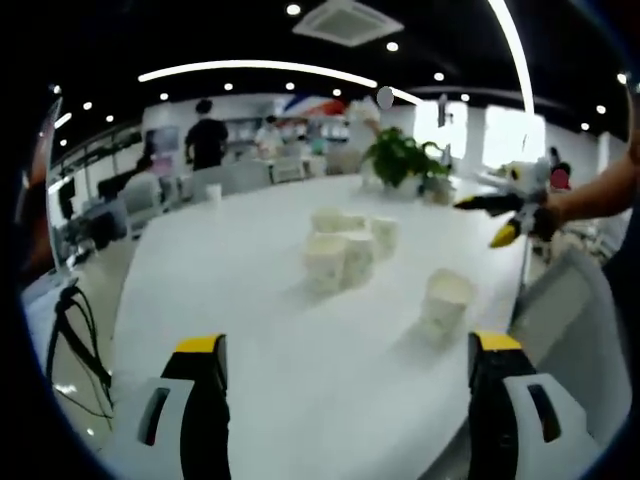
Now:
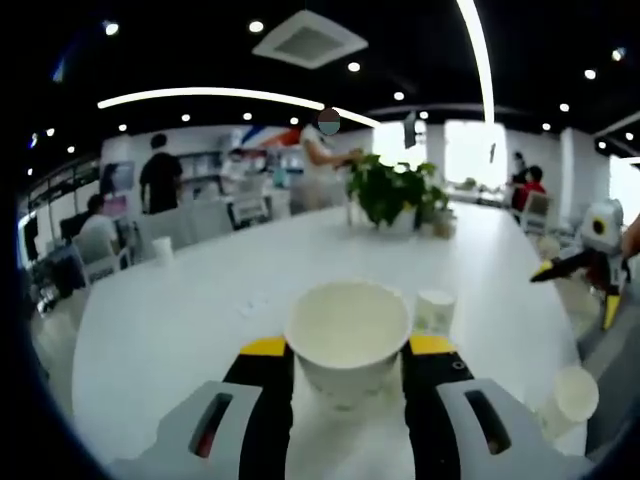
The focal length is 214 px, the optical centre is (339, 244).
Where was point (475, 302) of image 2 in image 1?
[441, 246]
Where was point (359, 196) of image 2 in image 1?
[374, 163]
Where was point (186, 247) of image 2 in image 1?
[231, 195]
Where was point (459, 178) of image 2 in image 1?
[494, 164]
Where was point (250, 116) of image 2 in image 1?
[293, 86]
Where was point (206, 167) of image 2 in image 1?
[248, 132]
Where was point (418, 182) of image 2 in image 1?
[420, 155]
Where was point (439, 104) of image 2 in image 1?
[480, 88]
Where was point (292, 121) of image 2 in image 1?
[335, 92]
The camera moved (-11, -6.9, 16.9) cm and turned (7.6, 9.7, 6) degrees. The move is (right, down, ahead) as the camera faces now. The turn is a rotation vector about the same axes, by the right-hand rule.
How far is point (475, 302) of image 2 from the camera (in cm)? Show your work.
In image 1: (441, 246)
Lens distortion: too large to triangulate
Estimated depth ≈ 37.2 cm
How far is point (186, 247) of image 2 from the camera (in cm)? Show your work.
In image 1: (231, 195)
Lens distortion: too large to triangulate
Estimated depth ≈ 78.4 cm
